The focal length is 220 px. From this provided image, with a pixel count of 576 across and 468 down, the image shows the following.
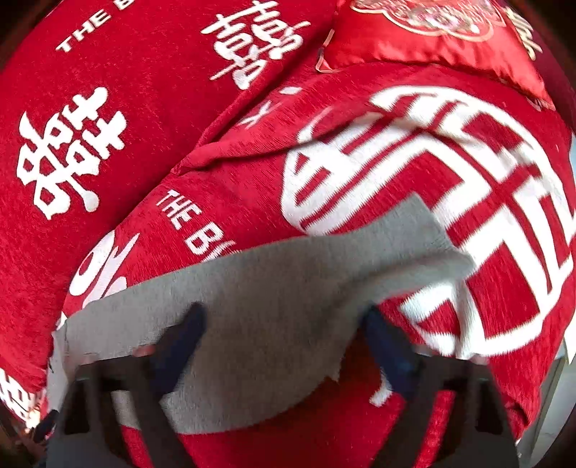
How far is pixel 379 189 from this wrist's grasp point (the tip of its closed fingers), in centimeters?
10.9

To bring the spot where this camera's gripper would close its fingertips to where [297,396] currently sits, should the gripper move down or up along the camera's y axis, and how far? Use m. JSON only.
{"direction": "down", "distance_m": 0.058}

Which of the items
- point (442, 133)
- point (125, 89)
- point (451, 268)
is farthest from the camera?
point (125, 89)

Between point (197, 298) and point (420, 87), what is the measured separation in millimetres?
288

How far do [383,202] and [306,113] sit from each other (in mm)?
135

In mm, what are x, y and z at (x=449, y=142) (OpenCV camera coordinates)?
(132, -80, 126)

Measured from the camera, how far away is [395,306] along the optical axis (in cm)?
12.5

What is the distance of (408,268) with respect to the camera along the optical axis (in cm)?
11.9

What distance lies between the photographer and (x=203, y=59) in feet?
0.745

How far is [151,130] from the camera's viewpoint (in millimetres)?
244

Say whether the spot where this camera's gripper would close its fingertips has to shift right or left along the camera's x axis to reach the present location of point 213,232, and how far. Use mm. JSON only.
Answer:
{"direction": "left", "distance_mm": 69}

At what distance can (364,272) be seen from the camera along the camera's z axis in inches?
5.33

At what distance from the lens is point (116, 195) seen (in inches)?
9.95

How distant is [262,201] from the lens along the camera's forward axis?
219 mm

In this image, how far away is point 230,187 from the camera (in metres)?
0.249

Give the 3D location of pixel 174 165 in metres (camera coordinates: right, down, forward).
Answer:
(-0.165, -0.118, 0.295)

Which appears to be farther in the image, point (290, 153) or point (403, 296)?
point (290, 153)

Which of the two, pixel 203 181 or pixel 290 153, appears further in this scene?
pixel 203 181

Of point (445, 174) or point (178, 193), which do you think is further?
point (178, 193)

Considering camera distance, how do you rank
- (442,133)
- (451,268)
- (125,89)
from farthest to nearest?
1. (125,89)
2. (442,133)
3. (451,268)

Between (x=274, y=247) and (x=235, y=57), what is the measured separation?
307 millimetres

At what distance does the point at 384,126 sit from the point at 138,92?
30.9 cm

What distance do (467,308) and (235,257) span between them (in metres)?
0.166

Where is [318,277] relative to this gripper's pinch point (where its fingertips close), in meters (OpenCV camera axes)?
(0.023, -0.014, 0.015)

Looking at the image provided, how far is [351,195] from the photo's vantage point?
16.9 cm

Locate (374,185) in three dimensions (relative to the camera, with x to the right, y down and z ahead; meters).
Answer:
(0.071, -0.044, 0.158)

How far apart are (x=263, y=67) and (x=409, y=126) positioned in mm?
251
